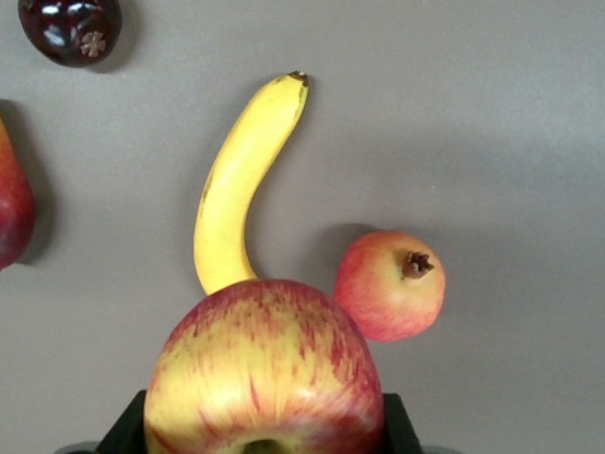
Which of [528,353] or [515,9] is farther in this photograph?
[528,353]

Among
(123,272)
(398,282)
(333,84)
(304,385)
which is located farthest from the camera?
(123,272)

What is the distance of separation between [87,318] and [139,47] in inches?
8.51

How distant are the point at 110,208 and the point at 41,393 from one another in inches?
7.03

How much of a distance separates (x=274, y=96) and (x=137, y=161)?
119 mm

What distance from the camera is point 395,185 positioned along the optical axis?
376 millimetres

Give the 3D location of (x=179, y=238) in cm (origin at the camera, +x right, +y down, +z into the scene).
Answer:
(-9.6, 0.9, 38.3)

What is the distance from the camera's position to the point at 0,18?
0.346 m

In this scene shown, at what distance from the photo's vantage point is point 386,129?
367 mm

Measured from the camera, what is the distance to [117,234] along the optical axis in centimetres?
38.2

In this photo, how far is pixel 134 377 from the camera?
0.409 metres

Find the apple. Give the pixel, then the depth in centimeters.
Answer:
[265,409], 11.8 centimeters

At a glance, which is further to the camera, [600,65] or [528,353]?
[528,353]

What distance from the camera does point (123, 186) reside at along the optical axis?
0.374 metres

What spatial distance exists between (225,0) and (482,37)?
18.4 cm

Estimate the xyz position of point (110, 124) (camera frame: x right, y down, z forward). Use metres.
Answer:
(-0.142, -0.076, 0.363)

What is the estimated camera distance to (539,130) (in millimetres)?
370

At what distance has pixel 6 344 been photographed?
1.315 feet
